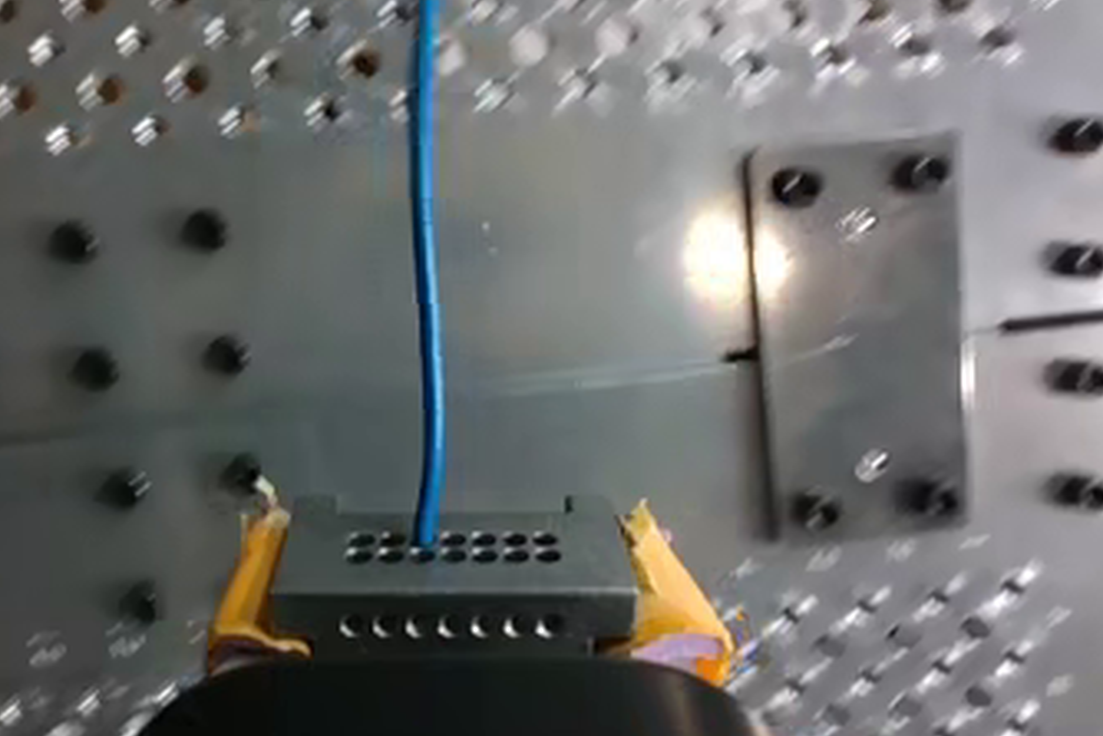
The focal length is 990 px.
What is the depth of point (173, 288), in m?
0.236
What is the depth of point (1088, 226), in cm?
24.5
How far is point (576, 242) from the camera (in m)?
0.239
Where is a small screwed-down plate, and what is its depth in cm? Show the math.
Location: (856, 275)
Edge pixels: (851, 145), (876, 533)
Span in pixels = √((876 − 851)² + (533 − 145)²) = 389 px
Actual span ≈ 9.6 cm
Distance = focal length × actual span ÷ span in pixels = 990 × 9.6 ÷ 389 = 24.4 cm
